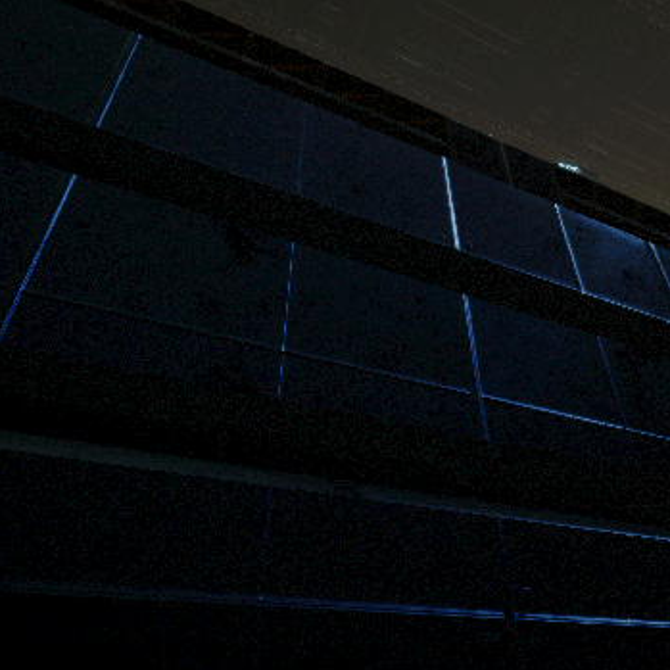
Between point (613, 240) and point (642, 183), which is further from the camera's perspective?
point (642, 183)

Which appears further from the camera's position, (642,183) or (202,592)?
(642,183)

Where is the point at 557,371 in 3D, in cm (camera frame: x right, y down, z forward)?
(95, 15, 252)

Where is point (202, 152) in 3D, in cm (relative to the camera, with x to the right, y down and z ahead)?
(-50, -71, 242)

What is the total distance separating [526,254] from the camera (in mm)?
2926

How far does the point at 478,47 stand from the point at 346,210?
1349cm

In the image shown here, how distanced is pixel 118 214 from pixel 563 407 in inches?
70.3

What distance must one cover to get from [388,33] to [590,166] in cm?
702

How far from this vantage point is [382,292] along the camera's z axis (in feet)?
7.79

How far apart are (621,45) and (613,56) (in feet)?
1.05

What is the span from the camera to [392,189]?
2.78 meters

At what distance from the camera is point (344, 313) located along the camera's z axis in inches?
88.0

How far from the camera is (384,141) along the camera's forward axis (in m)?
2.99

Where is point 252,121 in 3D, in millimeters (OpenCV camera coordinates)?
(-344, -920, 2651)

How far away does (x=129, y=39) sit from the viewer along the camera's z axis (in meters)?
2.64

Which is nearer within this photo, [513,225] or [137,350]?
[137,350]

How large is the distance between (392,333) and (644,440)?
1.21 m

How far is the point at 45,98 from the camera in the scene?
2.26 metres

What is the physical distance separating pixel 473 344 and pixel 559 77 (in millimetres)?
14622

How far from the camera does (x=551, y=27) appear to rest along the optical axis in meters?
13.4

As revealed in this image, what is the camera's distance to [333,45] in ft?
46.6

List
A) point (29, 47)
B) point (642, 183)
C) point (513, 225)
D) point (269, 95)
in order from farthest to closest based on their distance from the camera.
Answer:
point (642, 183) → point (513, 225) → point (269, 95) → point (29, 47)

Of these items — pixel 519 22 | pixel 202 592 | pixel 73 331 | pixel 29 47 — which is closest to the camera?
pixel 202 592
